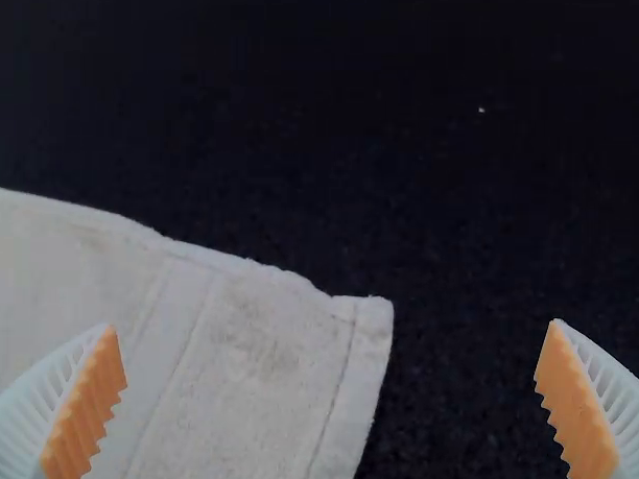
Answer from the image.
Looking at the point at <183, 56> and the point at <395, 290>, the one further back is the point at <183, 56>.
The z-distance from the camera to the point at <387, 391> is 18.3 cm.
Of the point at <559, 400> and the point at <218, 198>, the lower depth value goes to the point at <559, 400>.
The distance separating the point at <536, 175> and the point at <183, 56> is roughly 20.5 cm.
